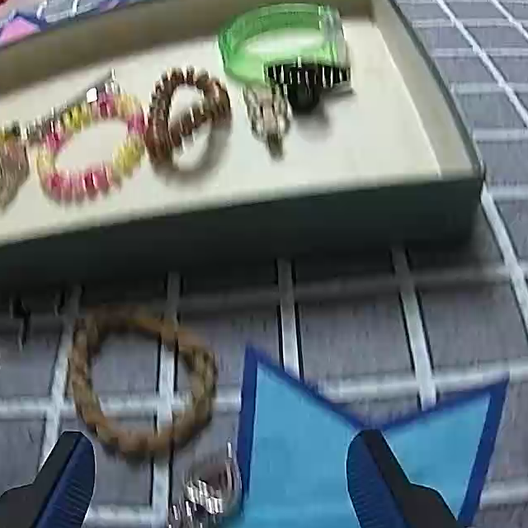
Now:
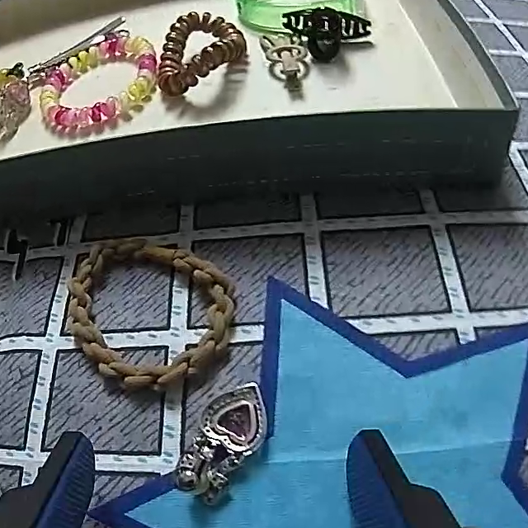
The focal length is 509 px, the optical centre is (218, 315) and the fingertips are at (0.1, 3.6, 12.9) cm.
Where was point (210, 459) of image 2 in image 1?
[193, 513]
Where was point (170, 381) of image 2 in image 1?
[158, 447]
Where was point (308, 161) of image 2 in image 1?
[286, 225]
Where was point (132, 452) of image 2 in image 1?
[127, 505]
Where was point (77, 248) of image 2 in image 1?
[75, 316]
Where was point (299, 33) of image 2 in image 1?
[281, 86]
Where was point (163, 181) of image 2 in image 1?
[152, 247]
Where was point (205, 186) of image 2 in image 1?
[190, 252]
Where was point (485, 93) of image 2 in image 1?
[455, 150]
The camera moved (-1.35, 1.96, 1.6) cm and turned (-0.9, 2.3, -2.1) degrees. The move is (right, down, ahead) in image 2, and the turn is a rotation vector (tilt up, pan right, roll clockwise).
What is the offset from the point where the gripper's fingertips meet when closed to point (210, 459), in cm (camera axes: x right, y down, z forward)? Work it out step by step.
Same point in image 1: (193, 513)
Lens distortion: too large to triangulate
Depth by eye: about 12.6 cm
Right of the camera = (x - centre x) * depth / focal length = (210 - 218) * 12.6 / 509 = -0.2 cm
Down from the camera = (y - centre y) * depth / focal length = (459 - 315) * 12.6 / 509 = 3.6 cm
From the fingertips = (right, down, depth) - fingertips = (-0.2, 3.6, 12.6) - (0.1, 3.6, 12.9) = (-0.3, 0.0, -0.3) cm
Between the fingers? yes
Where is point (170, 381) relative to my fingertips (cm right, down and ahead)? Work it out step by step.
Same point in image 1: (158, 447)
Lens distortion: small
Without the rotation = (158, 447) rotated by (0.9, -2.3, 2.1) degrees = (133, 437)
Shift in y = 437 - 381 = 56 px
Pixels from centre = 437 - 315 = 122 px
Depth = (focal length * move down - pixels from centre * move ahead) / shift = (509 * 1.96 - 122 * 1.6) / 56 = (997.64 - 195.2) / 56 = 802.44 / 56 = 14.3 cm
Right of the camera = (x - centre x) * depth / focal length = (170 - 218) * 14.3 / 509 = -1.3 cm
Down from the camera = (y - centre y) * depth / focal length = (381 - 315) * 14.3 / 509 = 1.9 cm
From the fingertips = (right, down, depth) - fingertips = (-1.3, 1.9, 14.3) - (0.1, 3.6, 12.9) = (-1.4, -1.7, 1.4) cm
Between the fingers? no
